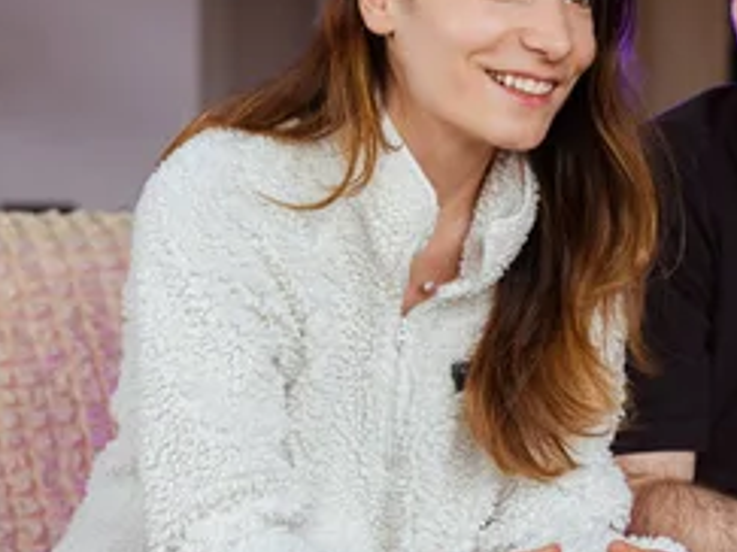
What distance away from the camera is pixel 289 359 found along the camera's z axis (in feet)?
4.82

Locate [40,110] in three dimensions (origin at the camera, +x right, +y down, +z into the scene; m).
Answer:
(-0.88, -0.45, 5.51)

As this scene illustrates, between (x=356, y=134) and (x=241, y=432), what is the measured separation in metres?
0.27

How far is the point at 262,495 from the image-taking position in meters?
1.36

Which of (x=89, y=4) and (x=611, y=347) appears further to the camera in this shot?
(x=89, y=4)

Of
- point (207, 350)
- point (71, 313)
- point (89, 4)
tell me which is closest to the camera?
point (207, 350)

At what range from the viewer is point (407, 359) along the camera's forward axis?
1.51m

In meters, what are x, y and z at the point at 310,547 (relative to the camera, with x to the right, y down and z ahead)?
(-0.04, 0.18, 1.32)

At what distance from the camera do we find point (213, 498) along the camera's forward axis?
1.34 m

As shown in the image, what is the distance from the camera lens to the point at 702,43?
16.5ft

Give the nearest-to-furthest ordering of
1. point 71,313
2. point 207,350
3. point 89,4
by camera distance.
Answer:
point 207,350, point 71,313, point 89,4

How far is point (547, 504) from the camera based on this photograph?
1522mm

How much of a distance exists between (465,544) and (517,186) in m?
0.28

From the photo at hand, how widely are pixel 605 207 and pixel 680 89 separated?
3602mm

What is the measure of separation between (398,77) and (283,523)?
37cm

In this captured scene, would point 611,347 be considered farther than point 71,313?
No

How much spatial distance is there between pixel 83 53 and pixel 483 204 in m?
4.08

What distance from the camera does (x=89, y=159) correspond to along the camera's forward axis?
219 inches

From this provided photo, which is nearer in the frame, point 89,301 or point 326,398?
point 326,398

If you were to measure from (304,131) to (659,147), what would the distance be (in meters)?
0.38

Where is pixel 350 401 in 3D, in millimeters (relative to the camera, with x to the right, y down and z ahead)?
(-13, 93, 1488)

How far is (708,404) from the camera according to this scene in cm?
175

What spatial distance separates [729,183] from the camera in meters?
1.83
